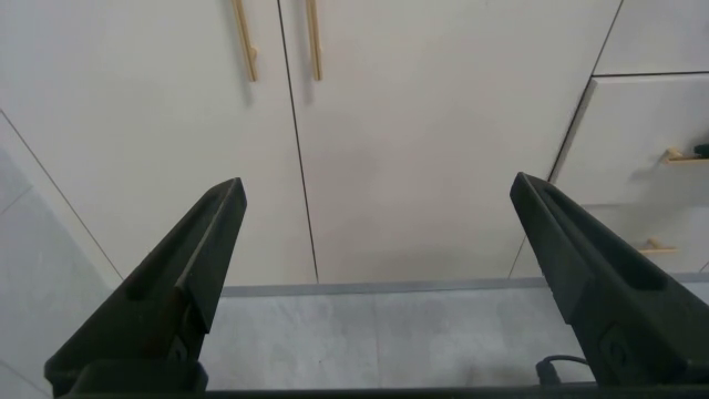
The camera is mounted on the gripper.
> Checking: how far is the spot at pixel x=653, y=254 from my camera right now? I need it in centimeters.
69.5 centimeters, roughly.
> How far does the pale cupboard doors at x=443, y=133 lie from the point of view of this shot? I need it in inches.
It's roughly 19.9 inches from the lens.
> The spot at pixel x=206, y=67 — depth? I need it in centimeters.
About 43.3 centimeters from the camera.
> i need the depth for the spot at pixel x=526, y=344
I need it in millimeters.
729 millimeters.
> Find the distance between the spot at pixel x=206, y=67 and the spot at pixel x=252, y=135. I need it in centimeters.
Straight line: 10.3 centimeters.
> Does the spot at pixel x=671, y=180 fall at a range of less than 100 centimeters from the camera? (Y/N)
Y.
